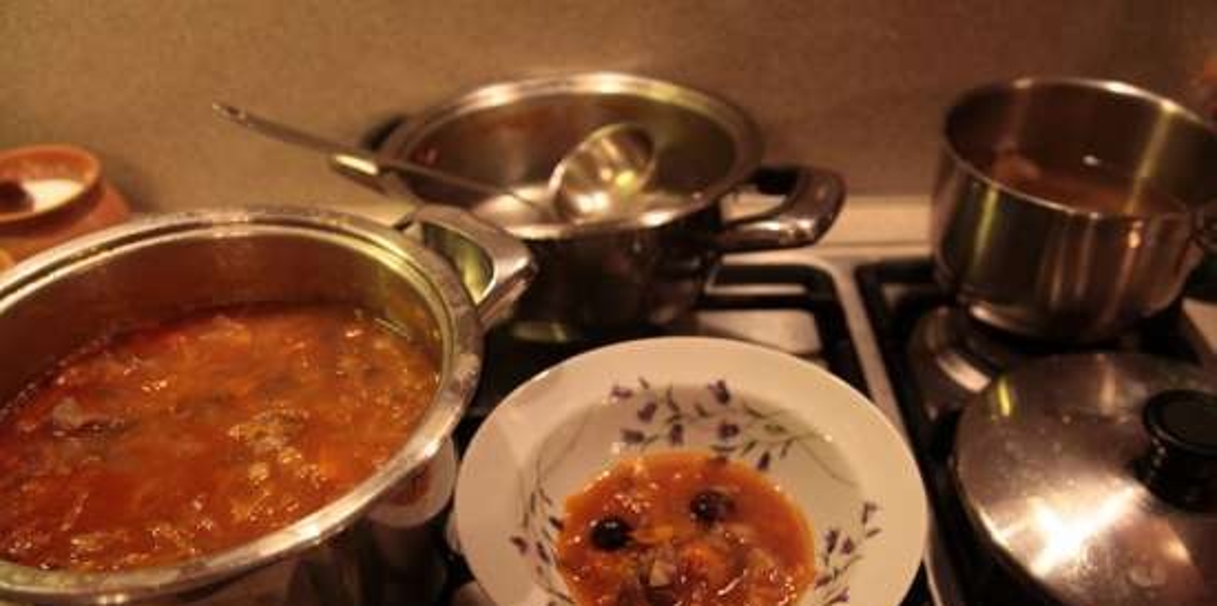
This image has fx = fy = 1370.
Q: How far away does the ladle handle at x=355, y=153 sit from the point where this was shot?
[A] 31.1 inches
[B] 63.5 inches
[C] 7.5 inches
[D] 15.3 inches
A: [A] 31.1 inches
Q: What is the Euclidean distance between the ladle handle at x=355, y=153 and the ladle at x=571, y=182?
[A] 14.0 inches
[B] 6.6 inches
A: [B] 6.6 inches
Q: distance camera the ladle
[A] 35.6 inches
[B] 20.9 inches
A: [A] 35.6 inches
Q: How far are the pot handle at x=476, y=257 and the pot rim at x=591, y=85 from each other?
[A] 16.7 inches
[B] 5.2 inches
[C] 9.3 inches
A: [C] 9.3 inches
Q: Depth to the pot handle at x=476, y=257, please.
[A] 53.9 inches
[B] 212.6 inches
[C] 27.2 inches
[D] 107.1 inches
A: [C] 27.2 inches
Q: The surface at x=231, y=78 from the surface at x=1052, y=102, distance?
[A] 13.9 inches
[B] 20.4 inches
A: [B] 20.4 inches
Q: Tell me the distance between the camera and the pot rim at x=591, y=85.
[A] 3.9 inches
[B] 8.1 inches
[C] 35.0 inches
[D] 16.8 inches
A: [C] 35.0 inches
